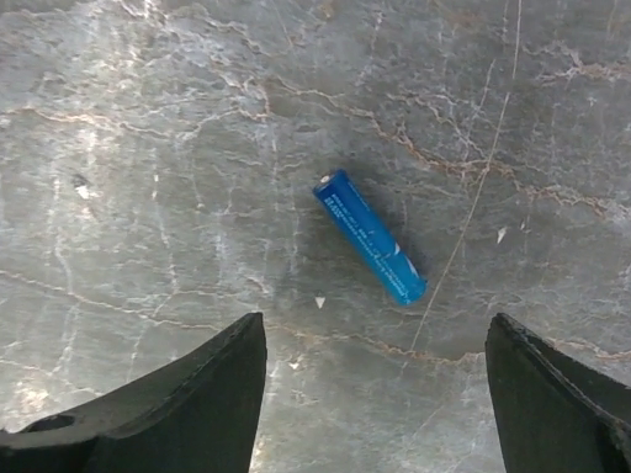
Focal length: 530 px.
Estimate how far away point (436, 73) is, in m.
0.140
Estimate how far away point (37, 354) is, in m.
0.161
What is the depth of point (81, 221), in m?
0.147
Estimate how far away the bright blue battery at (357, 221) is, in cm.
14.9
